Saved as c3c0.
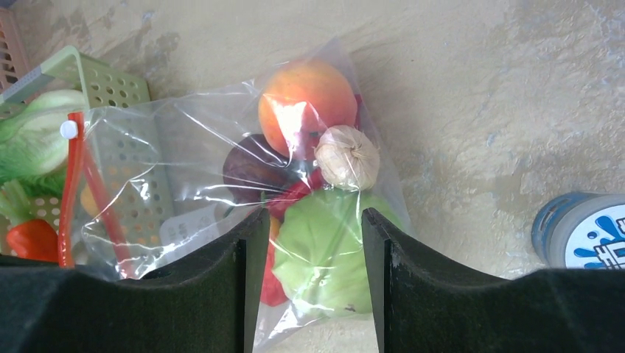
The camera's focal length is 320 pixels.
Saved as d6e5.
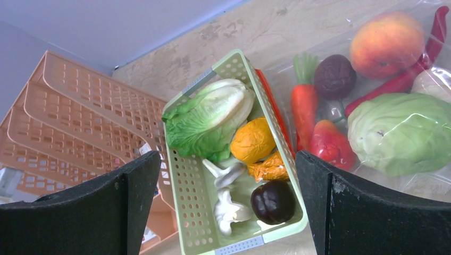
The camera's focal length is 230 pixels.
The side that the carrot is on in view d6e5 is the right.
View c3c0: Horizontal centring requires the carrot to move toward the right.
